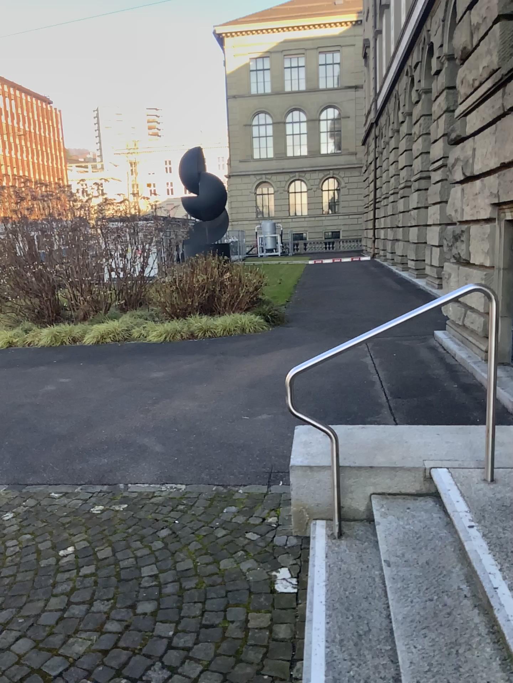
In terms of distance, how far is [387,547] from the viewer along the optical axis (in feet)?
8.13

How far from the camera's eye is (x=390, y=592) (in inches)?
86.1

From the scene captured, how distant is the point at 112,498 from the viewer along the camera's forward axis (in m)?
3.71

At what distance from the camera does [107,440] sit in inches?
186

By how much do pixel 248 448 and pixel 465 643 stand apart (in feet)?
8.68

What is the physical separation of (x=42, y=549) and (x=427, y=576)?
204 cm

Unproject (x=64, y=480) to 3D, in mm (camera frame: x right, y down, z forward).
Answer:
(-1374, 1052, 4074)

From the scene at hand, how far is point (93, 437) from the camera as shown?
15.7 feet

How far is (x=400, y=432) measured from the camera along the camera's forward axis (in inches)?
131

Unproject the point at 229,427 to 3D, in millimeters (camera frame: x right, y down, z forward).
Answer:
(-221, 802, 4887)

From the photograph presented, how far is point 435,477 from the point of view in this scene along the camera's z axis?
8.74ft

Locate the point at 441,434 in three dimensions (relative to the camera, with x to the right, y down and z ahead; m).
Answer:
(1.08, 0.59, 3.29)

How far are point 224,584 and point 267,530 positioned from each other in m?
0.49

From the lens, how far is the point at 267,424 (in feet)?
16.1

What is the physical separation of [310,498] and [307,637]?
94cm

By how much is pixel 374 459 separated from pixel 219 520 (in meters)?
0.97

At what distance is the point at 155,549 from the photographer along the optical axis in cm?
306
